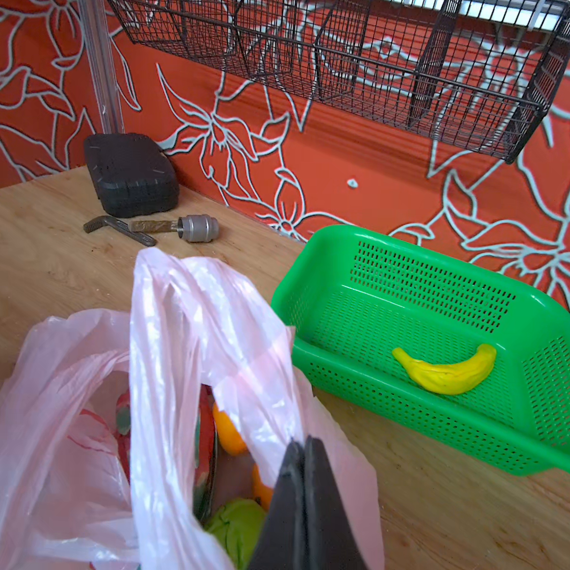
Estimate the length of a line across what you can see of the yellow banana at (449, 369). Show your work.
Real size ≈ 11.8 cm
Edge pixels: (406, 372), (492, 368)
Apparent size = √((492 - 406)² + (372 - 368)²) = 86 px
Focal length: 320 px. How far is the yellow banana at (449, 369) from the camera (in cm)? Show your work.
Distance from the camera = focal length · real size / apparent size = 320 · 11.8 / 86 = 43.9 cm
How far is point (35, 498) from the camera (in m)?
0.149
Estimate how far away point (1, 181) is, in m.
0.658
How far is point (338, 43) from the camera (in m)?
0.481
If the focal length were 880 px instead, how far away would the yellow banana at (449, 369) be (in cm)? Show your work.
Distance from the camera = focal length · real size / apparent size = 880 · 11.8 / 86 = 120.7 cm
